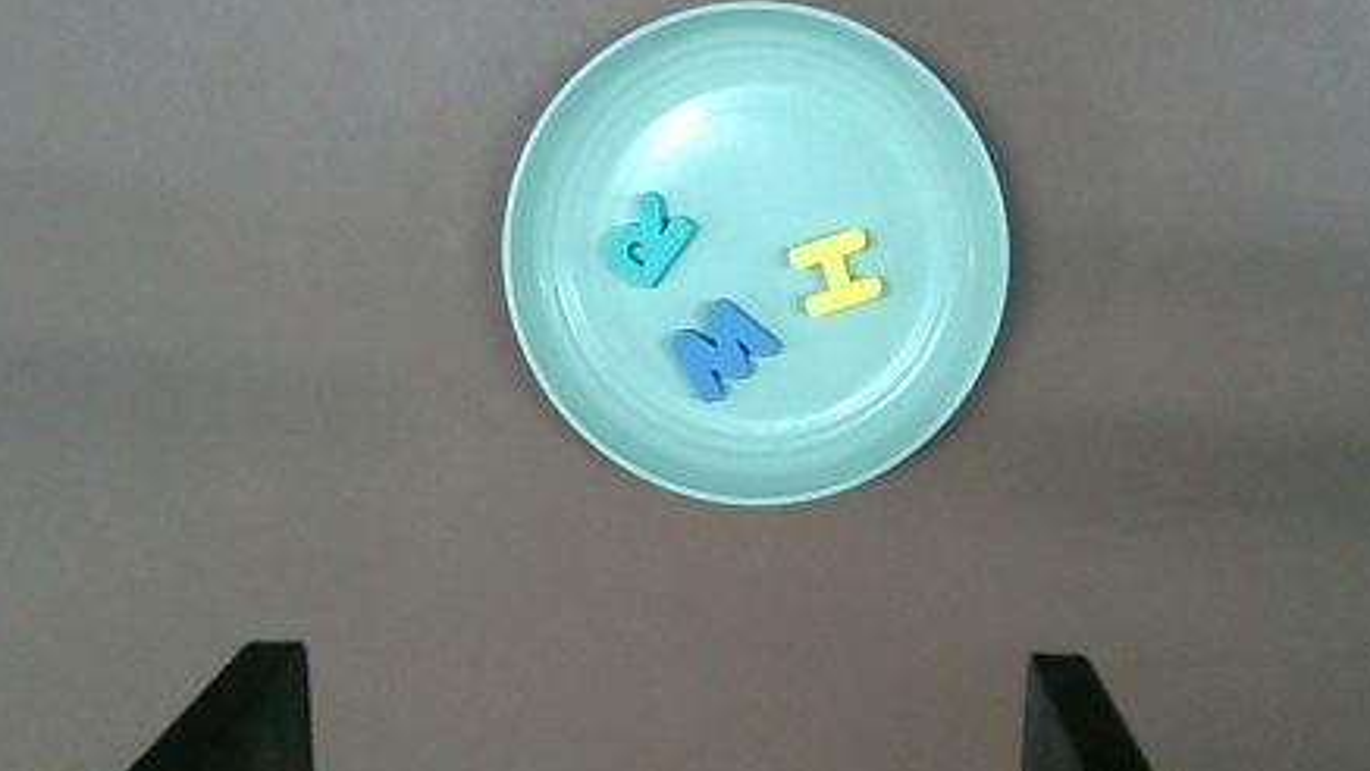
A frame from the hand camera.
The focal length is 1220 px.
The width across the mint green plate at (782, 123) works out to 200 millimeters.
